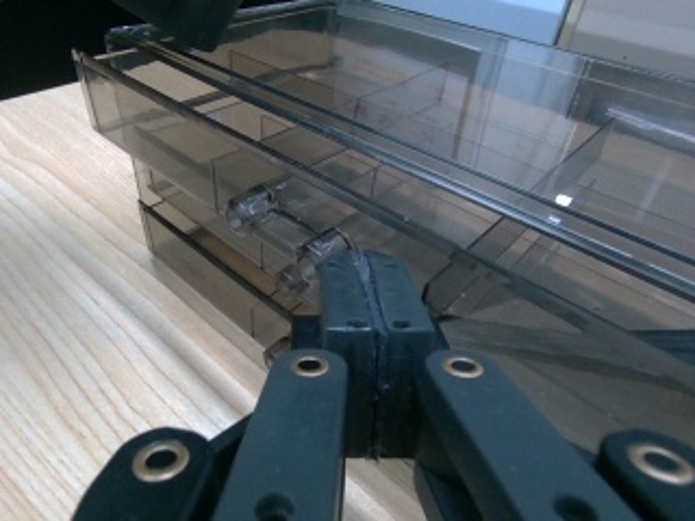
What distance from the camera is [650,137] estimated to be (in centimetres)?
18.6

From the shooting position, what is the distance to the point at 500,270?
0.268 feet

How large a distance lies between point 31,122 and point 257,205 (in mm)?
306

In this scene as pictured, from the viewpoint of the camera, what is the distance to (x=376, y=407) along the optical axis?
0.08 metres

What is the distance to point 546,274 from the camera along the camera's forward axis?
0.08 m

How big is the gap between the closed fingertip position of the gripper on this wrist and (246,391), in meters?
0.09

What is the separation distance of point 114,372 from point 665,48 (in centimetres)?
132.6

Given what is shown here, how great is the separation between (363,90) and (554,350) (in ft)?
0.60

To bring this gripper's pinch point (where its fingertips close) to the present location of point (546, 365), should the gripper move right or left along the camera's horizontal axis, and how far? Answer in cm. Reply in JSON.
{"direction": "right", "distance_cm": 3.4}

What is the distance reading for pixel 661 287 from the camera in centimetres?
6.8

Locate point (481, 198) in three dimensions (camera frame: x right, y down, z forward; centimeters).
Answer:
(2.2, -1.0, 8.1)

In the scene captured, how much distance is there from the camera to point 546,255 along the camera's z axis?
0.08 meters

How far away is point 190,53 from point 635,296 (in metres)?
0.15

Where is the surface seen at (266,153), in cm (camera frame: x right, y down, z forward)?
(-1.8, -2.4, 10.4)

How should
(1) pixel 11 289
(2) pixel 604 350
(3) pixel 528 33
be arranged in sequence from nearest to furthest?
(2) pixel 604 350, (1) pixel 11 289, (3) pixel 528 33

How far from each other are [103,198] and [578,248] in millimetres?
262

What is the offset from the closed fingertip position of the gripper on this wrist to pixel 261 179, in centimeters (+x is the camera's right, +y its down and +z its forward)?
(-2.3, -2.6, 0.3)

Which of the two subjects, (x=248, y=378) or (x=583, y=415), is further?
(x=248, y=378)

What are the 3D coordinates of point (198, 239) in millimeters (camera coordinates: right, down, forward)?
(-61, -8, 188)

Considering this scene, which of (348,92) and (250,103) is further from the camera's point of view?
(348,92)

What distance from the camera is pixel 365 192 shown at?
96mm

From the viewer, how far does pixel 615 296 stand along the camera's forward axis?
0.07 meters

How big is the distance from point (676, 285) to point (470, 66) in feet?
0.57

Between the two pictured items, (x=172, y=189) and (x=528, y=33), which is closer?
(x=172, y=189)

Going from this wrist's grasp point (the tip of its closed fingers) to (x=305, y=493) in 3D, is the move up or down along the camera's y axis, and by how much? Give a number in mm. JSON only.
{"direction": "down", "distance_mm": 18}

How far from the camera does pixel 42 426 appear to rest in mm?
159

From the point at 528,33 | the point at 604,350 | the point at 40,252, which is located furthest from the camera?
the point at 528,33
